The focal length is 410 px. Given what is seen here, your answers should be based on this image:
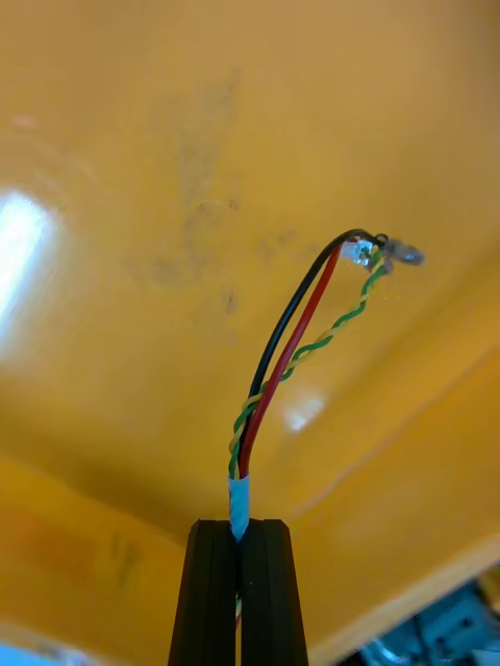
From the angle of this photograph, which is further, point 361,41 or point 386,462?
point 386,462

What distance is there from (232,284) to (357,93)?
0.083 metres

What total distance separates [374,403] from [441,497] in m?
0.049

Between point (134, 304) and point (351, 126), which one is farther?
point (134, 304)

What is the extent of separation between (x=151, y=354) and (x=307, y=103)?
0.118 m

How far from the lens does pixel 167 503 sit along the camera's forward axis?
22.7 centimetres

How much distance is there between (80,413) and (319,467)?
0.125 m

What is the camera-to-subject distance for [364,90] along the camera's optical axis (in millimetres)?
141

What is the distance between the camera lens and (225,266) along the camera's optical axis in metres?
0.168

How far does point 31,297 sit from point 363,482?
0.181 meters

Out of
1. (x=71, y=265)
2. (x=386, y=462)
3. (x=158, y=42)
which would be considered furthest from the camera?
(x=386, y=462)

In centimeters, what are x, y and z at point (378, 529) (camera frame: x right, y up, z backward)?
(6.3, -9.0, -18.7)

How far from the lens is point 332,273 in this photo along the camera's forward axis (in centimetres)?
16.7

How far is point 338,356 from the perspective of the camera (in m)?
0.188

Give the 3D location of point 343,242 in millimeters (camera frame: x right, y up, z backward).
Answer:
(41, 36, -164)

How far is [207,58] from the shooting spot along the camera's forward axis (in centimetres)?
13.6

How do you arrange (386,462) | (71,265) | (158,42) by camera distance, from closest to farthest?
(158,42), (71,265), (386,462)

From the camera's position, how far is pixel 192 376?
0.626 feet

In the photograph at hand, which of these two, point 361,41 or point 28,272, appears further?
point 28,272

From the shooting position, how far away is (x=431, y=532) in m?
0.167

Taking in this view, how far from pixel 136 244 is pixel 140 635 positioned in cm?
17.9

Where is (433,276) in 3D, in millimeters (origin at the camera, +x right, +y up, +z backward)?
(81, 24, -173)

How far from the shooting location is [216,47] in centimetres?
13.5
